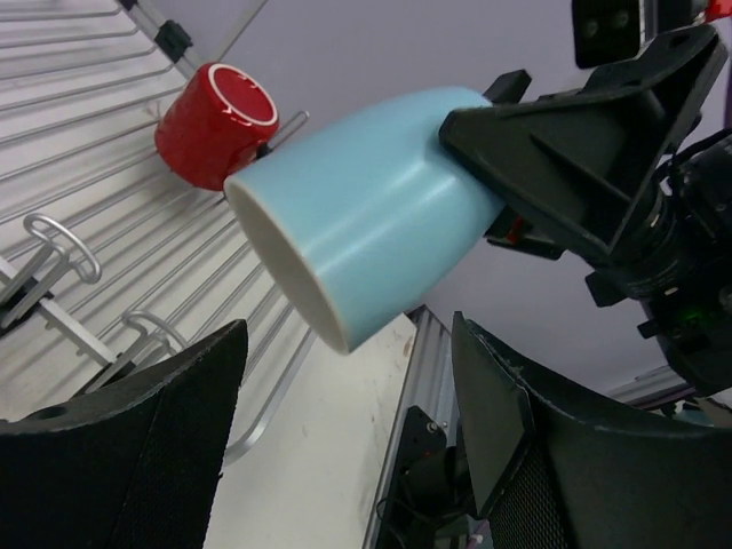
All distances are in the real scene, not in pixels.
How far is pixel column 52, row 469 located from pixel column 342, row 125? About 130 millimetres.
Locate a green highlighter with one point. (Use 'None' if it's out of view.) None
